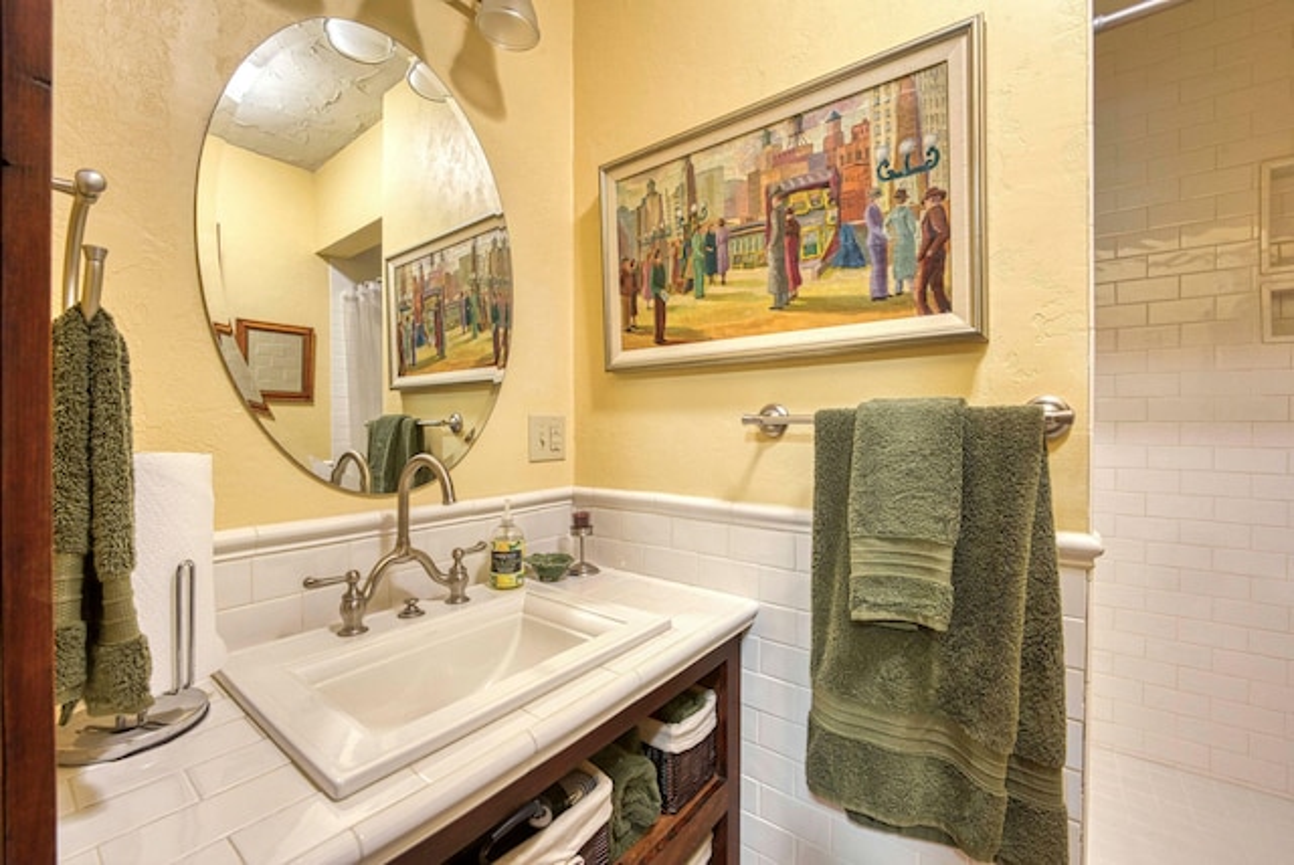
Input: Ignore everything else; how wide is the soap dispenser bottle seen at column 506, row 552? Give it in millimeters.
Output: My estimate is 66 mm.
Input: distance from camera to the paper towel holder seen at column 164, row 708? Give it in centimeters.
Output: 75.0 cm, roughly.
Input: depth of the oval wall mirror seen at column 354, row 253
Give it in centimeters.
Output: Roughly 105.5 cm from the viewpoint.
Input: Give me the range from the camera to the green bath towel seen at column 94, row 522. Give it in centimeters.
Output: I'd say 59.5 cm.
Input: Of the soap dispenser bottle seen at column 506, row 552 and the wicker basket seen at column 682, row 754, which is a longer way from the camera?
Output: The soap dispenser bottle, it's more distant.
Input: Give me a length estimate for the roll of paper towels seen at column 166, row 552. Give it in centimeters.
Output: It's about 26.7 cm long.
